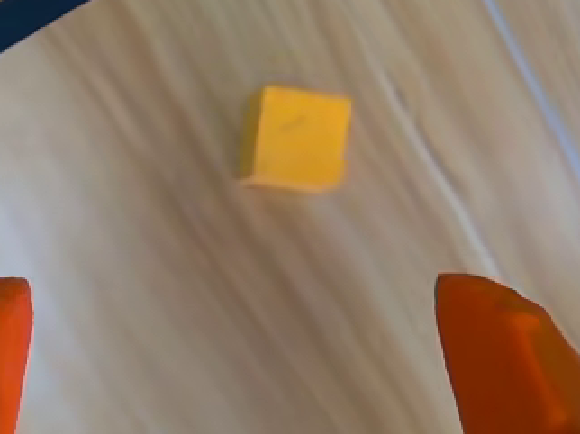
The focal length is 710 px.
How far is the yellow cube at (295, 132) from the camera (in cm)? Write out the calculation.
Physical size ≈ 4.3 cm
Edge pixels: (288, 189), (301, 89)
Size in the image = √((301 − 288)² + (189 − 89)²) = 101 px
Depth = focal length × physical size ÷ size in the image = 710 × 4.3 ÷ 101 = 30.2 cm
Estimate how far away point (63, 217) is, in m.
0.33
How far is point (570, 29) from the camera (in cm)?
35.8
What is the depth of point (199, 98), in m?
0.33
